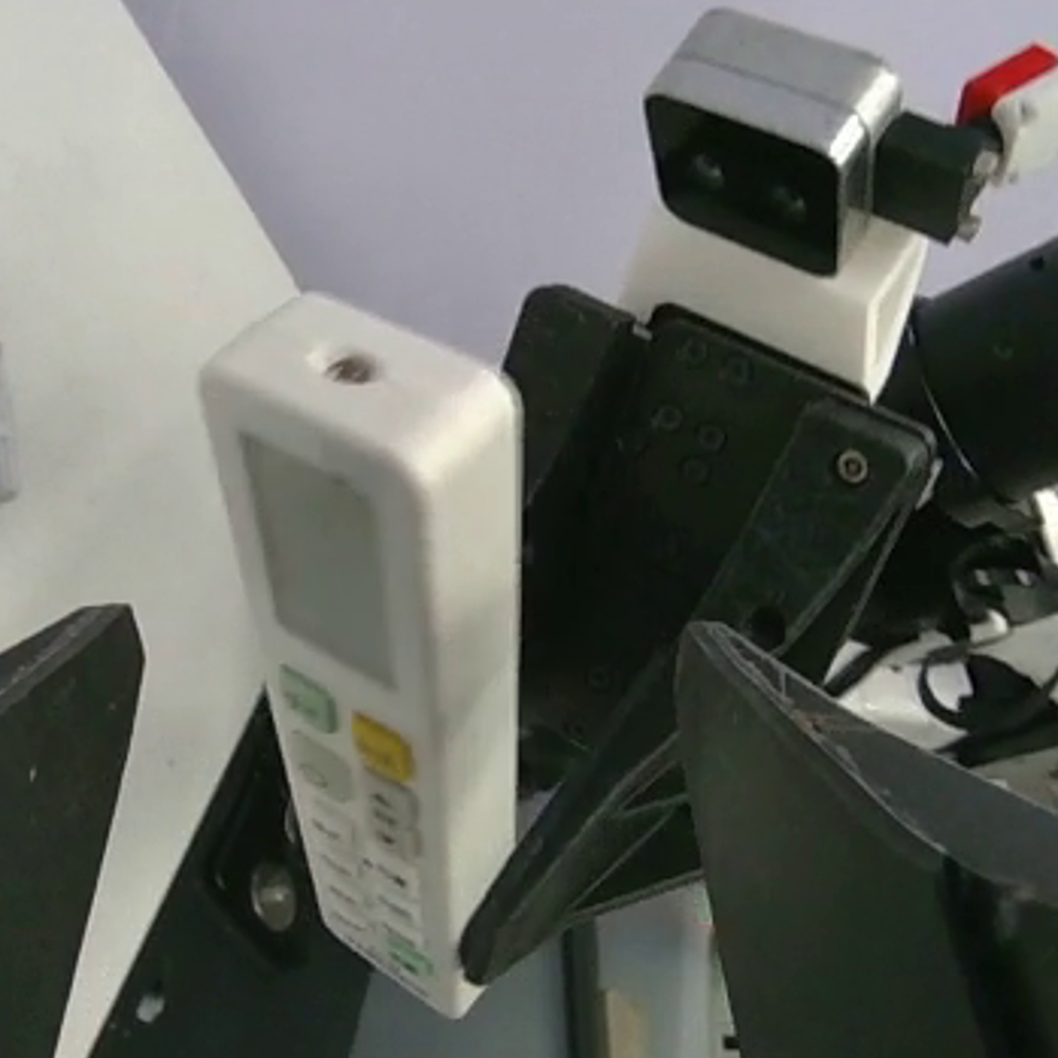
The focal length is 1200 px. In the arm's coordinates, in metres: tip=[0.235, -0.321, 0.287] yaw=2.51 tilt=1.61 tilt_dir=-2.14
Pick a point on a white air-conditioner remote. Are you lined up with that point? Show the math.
White air-conditioner remote: at (365, 444)
Spot straight below the gripper: (402, 641)
Error right in the picture ~ -0.026 m
Error up in the picture ~ 0.006 m
Picture right, in the arm's axes = (cos(yaw), sin(yaw)) = (cos(2.51), sin(2.51)) = (-0.807, 0.590)
Picture up, in the arm's axes = (-sin(yaw), cos(yaw)) = (-0.590, -0.807)
Move = error right * picture right + error up * picture up = -0.026 * (-0.807, 0.590) + 0.006 * (-0.590, -0.807) = (0.017, -0.020) m
Goal = tip + move = (0.235, -0.321) + (0.017, -0.020) = (0.252, -0.341) m
Distance to move = sqrt(0.017**2 + (-0.020)**2) = 0.026 m
Lined up (within 0.02 m)? 0.026 >= 0.02, so no
